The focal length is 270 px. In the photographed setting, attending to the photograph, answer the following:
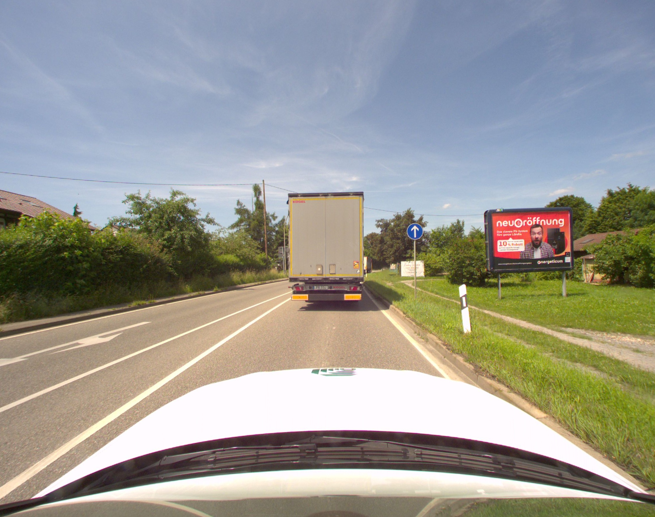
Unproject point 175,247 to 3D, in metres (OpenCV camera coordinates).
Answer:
(-8.65, -0.60, 15.58)

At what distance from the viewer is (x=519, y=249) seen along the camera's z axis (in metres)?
12.2

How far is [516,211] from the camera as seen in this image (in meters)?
12.2

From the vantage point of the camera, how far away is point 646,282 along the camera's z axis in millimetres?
14256

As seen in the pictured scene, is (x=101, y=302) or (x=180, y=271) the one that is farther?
(x=180, y=271)

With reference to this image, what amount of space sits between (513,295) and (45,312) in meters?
18.6

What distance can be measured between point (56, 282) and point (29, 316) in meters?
1.74

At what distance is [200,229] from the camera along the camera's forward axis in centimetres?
1814

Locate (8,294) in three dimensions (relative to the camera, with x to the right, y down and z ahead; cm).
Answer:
(-943, 105, 812)

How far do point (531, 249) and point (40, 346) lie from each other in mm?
16496

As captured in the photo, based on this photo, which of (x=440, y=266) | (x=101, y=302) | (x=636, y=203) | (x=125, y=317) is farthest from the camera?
(x=636, y=203)

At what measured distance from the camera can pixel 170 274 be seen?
15.8 m

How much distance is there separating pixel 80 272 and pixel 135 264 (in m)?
2.55

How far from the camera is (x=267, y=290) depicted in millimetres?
17658

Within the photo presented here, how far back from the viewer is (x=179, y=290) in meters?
15.5

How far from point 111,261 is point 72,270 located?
1696 millimetres

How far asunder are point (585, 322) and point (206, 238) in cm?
1811

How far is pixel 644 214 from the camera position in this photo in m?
33.8

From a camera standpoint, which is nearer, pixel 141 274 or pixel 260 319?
pixel 260 319

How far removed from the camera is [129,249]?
40.1 ft

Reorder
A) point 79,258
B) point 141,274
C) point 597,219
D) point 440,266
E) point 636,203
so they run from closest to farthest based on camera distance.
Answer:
1. point 79,258
2. point 141,274
3. point 440,266
4. point 636,203
5. point 597,219

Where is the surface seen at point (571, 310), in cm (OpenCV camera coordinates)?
(830, 174, 918)

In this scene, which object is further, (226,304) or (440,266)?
(440,266)
